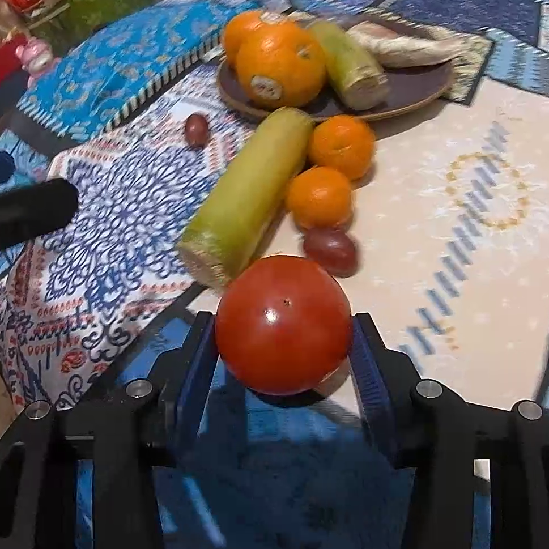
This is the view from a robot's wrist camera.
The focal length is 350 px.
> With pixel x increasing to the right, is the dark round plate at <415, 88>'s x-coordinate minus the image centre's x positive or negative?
positive
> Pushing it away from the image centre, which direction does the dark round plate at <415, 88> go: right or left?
right
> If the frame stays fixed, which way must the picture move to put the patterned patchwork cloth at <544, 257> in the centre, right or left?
left
